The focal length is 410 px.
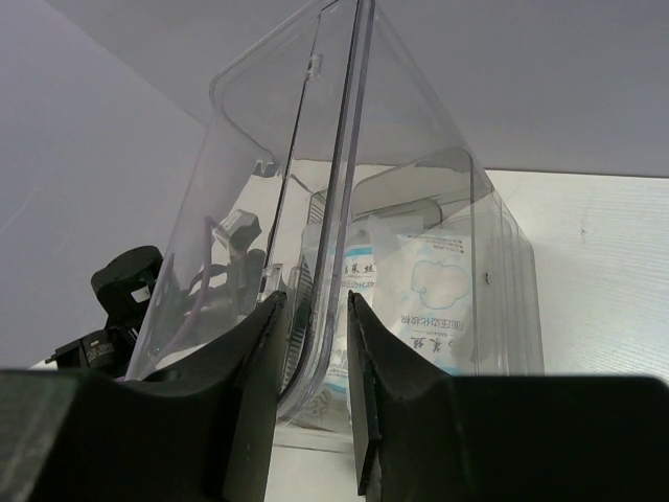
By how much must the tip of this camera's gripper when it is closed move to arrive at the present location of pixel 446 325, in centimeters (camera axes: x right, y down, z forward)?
(8.7, 3.3, 14.5)

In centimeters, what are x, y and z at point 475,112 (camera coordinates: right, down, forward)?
(14.7, -15.2, 42.6)

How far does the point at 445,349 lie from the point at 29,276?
2.304ft

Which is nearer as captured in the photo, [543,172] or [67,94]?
[543,172]

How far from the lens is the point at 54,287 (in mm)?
699

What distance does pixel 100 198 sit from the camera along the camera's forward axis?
72.5cm

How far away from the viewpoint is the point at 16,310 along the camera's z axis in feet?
2.193

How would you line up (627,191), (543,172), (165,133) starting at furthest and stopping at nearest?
(165,133) > (543,172) > (627,191)

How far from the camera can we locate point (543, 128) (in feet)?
1.326

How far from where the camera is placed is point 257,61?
0.932 ft

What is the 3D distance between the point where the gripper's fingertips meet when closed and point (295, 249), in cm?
3.2

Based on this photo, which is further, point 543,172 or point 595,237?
point 543,172

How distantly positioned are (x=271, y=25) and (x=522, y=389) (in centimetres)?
50.7

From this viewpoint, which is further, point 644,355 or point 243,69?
point 644,355

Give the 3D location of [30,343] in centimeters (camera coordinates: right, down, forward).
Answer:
(-51.9, 14.7, 69.0)

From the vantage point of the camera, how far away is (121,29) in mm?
610

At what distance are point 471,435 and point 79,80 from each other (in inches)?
32.89

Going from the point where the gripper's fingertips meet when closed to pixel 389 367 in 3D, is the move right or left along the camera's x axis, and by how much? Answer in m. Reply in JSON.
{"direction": "right", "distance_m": 0.017}

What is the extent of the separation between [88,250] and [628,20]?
2.616 ft

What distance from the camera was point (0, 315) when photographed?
25.81 inches

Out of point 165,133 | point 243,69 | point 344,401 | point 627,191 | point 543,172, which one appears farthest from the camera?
point 165,133

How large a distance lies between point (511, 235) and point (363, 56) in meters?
0.270

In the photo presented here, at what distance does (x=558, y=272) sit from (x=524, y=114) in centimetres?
16.1

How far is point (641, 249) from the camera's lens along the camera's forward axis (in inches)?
14.75

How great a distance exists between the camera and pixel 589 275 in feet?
1.286

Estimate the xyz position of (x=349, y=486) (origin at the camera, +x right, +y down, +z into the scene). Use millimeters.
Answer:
(16, 253, 448)

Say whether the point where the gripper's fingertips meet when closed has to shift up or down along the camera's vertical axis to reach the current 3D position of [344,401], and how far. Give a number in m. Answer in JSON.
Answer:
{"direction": "down", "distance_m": 0.098}
